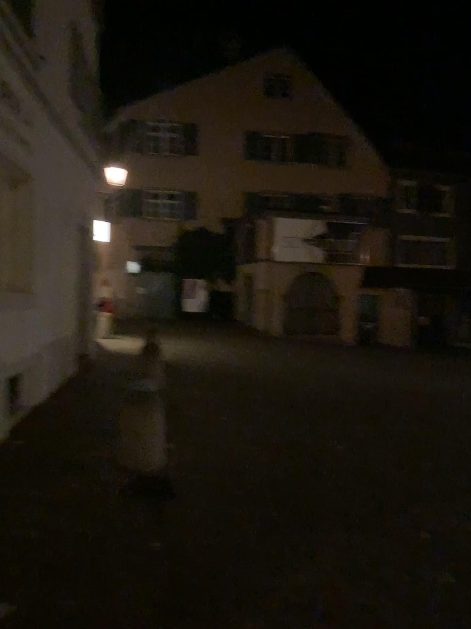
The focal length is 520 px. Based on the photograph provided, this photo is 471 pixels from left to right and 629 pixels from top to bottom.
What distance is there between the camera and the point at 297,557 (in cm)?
314

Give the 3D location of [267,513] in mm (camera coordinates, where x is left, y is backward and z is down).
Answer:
(-233, -3697, 1455)

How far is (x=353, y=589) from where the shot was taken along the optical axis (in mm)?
2865

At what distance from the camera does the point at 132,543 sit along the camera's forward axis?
3113 mm

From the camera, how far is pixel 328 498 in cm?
405

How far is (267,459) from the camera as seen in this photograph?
4.75 m

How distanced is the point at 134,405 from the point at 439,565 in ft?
8.28

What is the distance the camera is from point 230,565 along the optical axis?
9.77 feet

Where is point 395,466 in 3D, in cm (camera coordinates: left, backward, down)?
(-148, -483, 147)

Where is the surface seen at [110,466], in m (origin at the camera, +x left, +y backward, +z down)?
(1.02, -4.30, 1.31)

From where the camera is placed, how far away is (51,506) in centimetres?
351

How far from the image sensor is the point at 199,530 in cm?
335

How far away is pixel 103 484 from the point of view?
3.94 metres

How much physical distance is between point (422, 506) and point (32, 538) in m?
2.83
